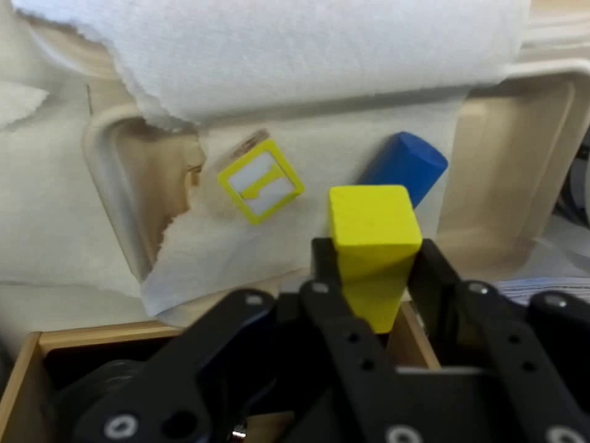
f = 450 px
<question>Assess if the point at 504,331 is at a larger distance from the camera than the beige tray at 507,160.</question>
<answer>nope</answer>
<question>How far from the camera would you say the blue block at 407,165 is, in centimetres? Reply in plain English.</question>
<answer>The estimated depth of the blue block at 407,165 from the camera is 21.4 cm.</answer>
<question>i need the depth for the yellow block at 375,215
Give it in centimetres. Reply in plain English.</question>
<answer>The yellow block at 375,215 sits 16.1 cm from the camera.</answer>
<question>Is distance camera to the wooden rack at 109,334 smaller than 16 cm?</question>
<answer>nope</answer>
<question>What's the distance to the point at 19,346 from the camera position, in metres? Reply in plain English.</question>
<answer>The distance between the lens and the point at 19,346 is 0.296 m.</answer>
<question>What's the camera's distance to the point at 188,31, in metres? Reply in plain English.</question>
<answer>The camera sees the point at 188,31 at a depth of 0.162 m.</answer>
